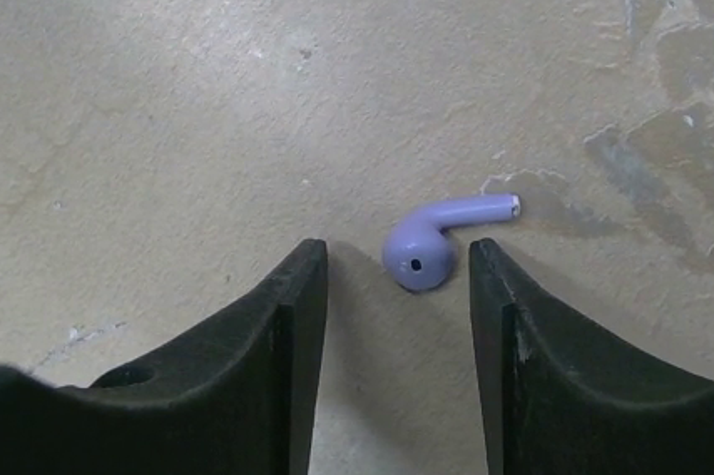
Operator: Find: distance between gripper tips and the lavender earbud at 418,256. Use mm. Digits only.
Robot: 5
